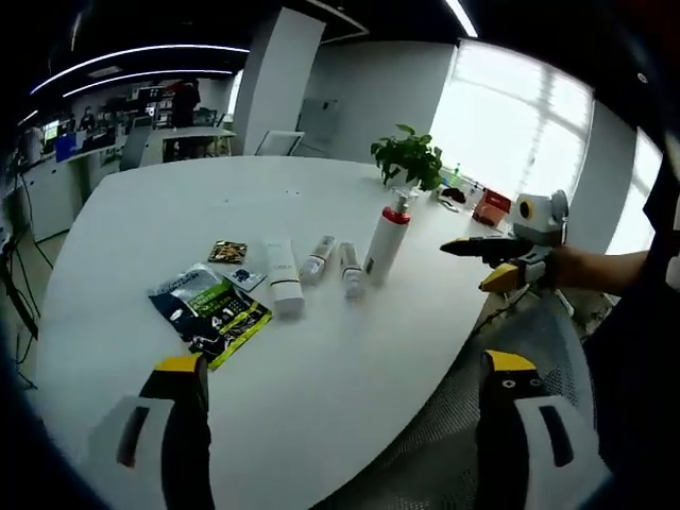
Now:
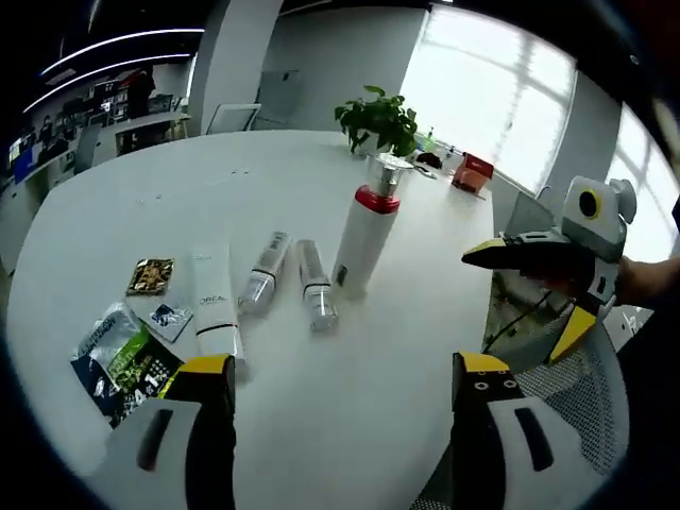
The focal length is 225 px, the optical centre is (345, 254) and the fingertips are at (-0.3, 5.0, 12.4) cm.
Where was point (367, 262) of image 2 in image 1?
[388, 257]
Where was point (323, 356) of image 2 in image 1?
[354, 316]
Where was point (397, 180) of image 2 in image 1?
[409, 204]
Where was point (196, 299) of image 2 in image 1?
[270, 266]
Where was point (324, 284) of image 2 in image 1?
[358, 269]
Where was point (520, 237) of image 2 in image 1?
[481, 236]
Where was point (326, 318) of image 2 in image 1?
[357, 289]
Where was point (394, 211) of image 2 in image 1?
[407, 224]
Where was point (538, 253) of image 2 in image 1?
[493, 245]
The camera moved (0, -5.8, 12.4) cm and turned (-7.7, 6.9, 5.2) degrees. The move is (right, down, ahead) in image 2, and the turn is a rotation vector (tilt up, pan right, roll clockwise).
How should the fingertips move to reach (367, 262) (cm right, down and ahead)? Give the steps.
Match in image 1: (388, 257)
Lens distortion: small
Without the rotation = (388, 257) rotated by (7.7, -6.9, -5.2) degrees = (359, 224)
Disparity in y = 224 − 262 = -38 px
Pixels from centre = 224 − 254 = -30 px
Depth = (focal length × move down − pixels from centre × move ahead) / disparity = (225 × (-5.8) − (-30) × 12.4) / (-38) = (-1305 − (-372)) / (-38) = -933 / (-38) = 24.6 cm
Right of the camera = (x − centre x) × depth / focal length = (367 − 345) × 24.6 / 225 = 2.4 cm
Down from the camera = (y − centre y) × depth / focal length = (262 − 254) × 24.6 / 225 = 0.9 cm
From the fingertips = (right, down, depth) − fingertips = (2.4, 0.9, 24.6) − (-0.3, 5.0, 12.4) = (2.7, -4.1, 12.2) cm
Between the fingers? no
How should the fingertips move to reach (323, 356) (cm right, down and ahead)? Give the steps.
Match in image 1: (354, 316)
Lens distortion: too large to triangulate
Depth by eye ≈ 20.5 cm
Right of the camera ≈ -2.2 cm
Down from the camera ≈ 10.0 cm
From the fingertips = (right, down, depth) − fingertips = (-2.2, 10.0, 20.5) − (-0.3, 5.0, 12.4) = (-1.9, 5.0, 8.1) cm
Between the fingers? no
